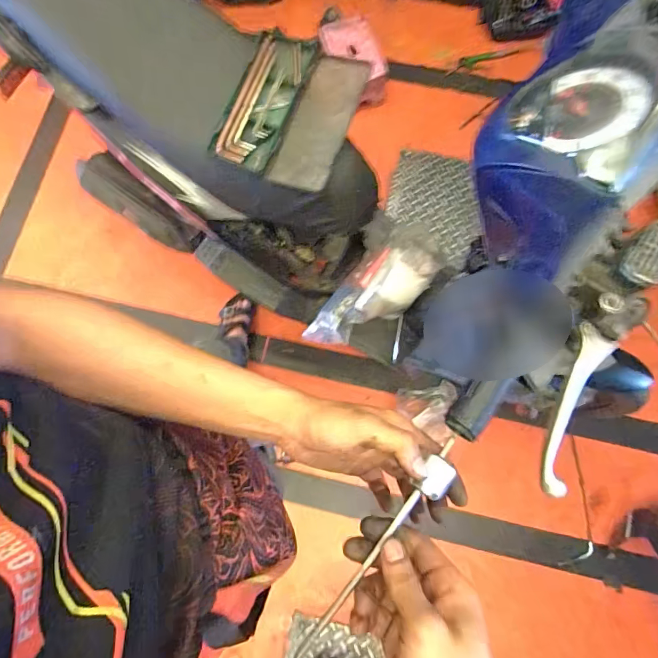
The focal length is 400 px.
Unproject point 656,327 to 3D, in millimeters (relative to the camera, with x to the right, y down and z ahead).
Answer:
(1174, -5, 1424)

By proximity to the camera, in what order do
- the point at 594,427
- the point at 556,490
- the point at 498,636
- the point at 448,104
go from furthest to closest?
the point at 448,104
the point at 594,427
the point at 498,636
the point at 556,490

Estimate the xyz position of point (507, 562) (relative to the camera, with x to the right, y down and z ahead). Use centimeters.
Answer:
(57.6, 75.5, 128.1)

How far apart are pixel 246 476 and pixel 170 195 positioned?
583mm

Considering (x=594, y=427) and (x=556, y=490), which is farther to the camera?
(x=594, y=427)

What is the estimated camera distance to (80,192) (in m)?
1.412

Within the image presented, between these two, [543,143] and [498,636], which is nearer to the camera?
[543,143]

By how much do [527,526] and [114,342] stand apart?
1.415 meters

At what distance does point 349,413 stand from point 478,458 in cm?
115.1

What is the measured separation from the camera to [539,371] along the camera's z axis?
58.5 cm

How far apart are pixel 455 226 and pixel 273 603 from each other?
4.659 ft

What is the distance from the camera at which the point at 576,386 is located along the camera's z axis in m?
0.339

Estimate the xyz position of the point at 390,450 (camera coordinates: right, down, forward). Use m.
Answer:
(0.045, 0.089, 0.291)

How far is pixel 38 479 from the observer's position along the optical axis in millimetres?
228

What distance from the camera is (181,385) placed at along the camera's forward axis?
31.7 cm

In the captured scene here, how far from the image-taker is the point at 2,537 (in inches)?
7.46

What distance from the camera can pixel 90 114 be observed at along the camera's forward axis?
719 mm

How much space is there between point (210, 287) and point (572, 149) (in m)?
1.457

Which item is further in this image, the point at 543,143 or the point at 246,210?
the point at 246,210

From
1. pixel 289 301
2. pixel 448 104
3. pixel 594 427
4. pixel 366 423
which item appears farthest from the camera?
pixel 448 104

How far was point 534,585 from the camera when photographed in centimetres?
127.1

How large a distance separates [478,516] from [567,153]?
1228 mm

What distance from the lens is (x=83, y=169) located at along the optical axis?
1.070m
